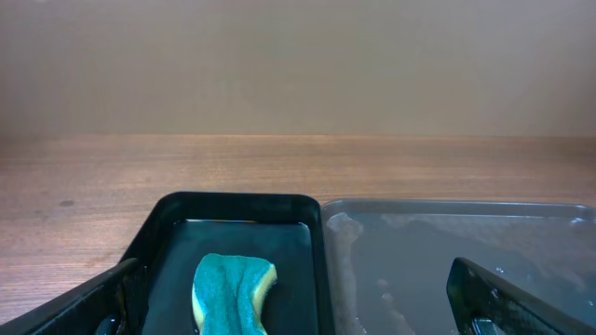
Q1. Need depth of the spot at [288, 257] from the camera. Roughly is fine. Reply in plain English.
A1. Its depth is about 32 cm.

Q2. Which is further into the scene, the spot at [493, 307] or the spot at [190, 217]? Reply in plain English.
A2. That would be the spot at [190, 217].

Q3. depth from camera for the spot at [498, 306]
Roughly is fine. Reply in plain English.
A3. 7 cm, roughly.

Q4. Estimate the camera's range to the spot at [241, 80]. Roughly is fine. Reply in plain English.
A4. That's 55 cm.

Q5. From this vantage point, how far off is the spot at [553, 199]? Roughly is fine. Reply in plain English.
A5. I'd estimate 45 cm.

